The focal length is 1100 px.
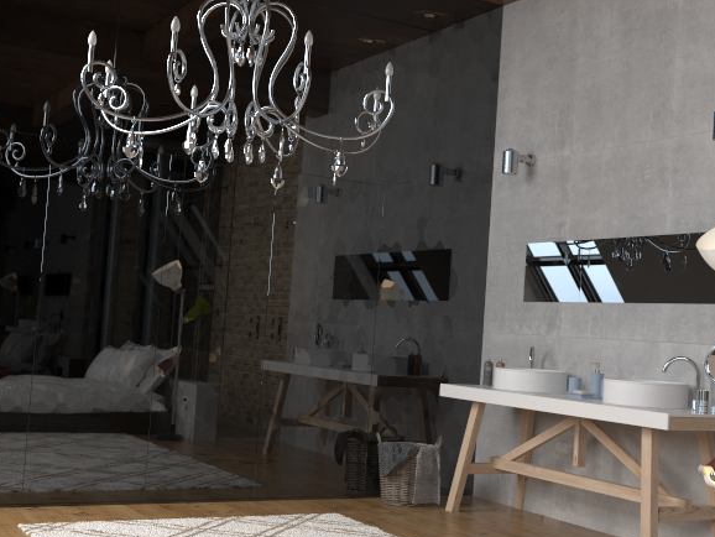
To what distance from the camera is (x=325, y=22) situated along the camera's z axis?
6919mm

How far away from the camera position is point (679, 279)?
5.78 meters

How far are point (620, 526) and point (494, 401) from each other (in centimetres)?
99

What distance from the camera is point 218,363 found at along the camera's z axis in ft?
21.5

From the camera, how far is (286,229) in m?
6.76

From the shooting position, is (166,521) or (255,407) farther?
(255,407)

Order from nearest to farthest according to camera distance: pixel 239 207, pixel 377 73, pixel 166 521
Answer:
pixel 166 521
pixel 239 207
pixel 377 73

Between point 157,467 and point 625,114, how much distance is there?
338 centimetres

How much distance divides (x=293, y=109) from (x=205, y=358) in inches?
63.3

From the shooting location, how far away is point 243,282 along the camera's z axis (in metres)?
6.63

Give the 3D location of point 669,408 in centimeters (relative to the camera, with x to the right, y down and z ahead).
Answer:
(156, 70, 539)

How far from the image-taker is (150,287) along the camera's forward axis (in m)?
6.37

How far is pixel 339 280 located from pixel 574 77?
1.94 m

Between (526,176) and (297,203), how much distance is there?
1520 mm

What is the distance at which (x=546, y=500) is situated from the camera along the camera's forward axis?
6647 millimetres

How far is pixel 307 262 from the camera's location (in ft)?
22.4

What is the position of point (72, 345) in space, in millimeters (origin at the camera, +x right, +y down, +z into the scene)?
(-1558, 425, 6167)

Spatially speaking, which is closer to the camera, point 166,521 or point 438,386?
point 166,521

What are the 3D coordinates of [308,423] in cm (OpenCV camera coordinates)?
(-30, 96, 681)

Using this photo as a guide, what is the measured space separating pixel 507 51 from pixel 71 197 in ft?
10.1

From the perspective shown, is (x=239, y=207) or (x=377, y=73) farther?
(x=377, y=73)

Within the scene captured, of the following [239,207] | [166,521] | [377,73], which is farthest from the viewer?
[377,73]

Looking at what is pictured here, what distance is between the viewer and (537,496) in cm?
673
